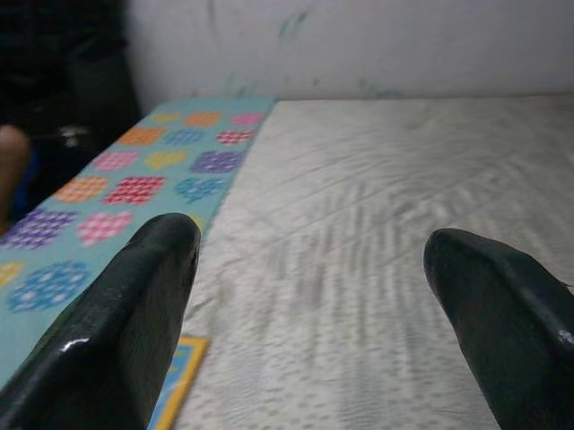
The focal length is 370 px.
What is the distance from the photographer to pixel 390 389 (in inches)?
18.88

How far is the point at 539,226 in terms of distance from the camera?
74.8 cm

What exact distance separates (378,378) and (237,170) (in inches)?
27.25

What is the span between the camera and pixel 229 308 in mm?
618

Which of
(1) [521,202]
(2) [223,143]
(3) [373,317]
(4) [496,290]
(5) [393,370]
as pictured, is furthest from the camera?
(2) [223,143]

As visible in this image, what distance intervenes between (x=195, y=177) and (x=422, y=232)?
1.989 feet

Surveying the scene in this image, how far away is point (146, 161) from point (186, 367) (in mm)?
746

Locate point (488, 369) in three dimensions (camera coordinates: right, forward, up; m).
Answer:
(0.041, 0.076, -0.032)

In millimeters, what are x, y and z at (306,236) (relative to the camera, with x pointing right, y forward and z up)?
(34, 766, -41)

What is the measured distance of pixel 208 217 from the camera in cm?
84.7

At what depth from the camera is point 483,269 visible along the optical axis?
0.254ft

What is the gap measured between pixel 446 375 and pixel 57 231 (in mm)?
834

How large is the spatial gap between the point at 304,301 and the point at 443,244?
21.20 inches

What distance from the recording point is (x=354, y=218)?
80.6 centimetres

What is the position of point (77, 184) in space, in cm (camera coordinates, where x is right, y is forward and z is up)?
(-58.5, 100.5, 8.7)

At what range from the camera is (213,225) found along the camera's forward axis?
2.692 feet

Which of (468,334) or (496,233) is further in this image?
(496,233)

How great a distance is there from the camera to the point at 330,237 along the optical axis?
754mm

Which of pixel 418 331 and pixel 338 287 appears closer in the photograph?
pixel 418 331

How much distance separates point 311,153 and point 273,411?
2.529 ft

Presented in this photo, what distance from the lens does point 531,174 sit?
36.33 inches

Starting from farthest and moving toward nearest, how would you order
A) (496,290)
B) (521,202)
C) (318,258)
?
(521,202)
(318,258)
(496,290)

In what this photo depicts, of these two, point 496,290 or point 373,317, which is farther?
point 373,317
